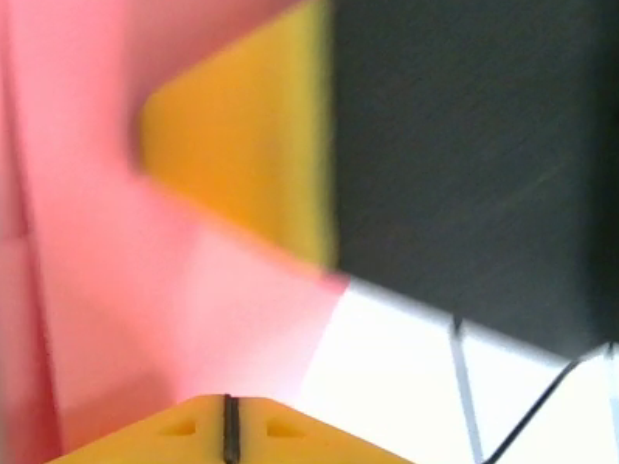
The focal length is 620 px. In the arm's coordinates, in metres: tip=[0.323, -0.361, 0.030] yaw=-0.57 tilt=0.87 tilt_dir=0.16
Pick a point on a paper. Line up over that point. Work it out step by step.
Paper: at (165, 30)
Spot straight below the gripper: (162, 404)
Gap right in the picture ≈ -0.002 m
Gap up in the picture ≈ 0.066 m
Picture right, in the arm's axes = (cos(yaw), sin(yaw)) = (cos(-0.57), sin(-0.57)) = (0.842, -0.540)
Picture up, in the arm's axes = (-sin(yaw), cos(yaw)) = (0.540, 0.842)
Move = gap right · picture right + gap up · picture up = -0.002 · (0.842, -0.540) + 0.066 · (0.540, 0.842) = (0.034, 0.057) m
Target = tip + move = (0.323, -0.361) + (0.034, 0.057) = (0.357, -0.304) m
Length of the move = √(0.034² + 0.057²) = 0.066 m
Already lined up (within 0.02 m)? 0.066 ≥ 0.02, so no
